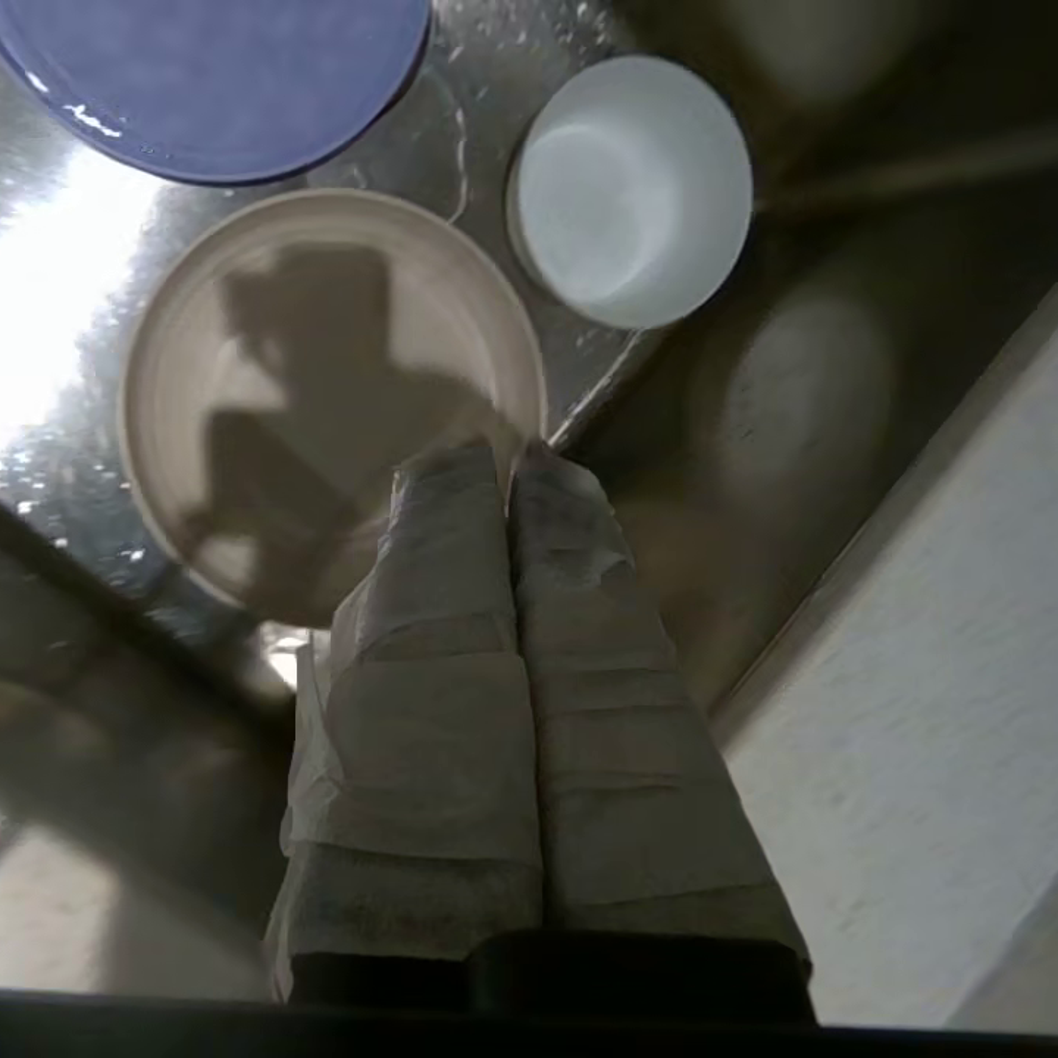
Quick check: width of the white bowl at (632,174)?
Somewhere near 4.6 inches.
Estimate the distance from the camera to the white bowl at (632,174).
Somewhere near 18.5 inches.
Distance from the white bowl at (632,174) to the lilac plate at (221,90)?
Straight line: 8.0 inches.
